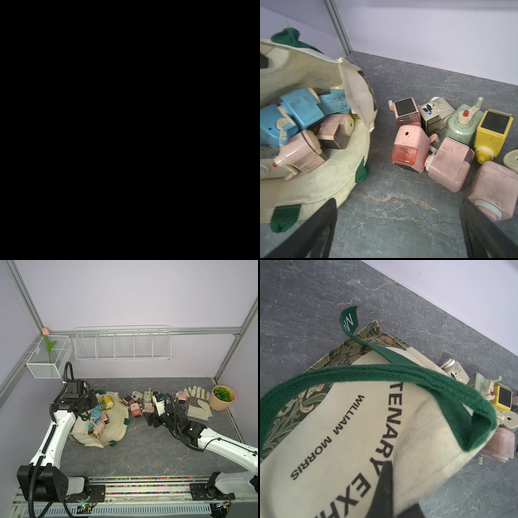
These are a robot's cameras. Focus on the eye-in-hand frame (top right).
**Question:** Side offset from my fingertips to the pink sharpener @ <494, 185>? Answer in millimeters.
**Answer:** About 146 millimeters right, I think.

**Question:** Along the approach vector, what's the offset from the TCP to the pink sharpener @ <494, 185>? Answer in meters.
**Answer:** 0.096 meters ahead.

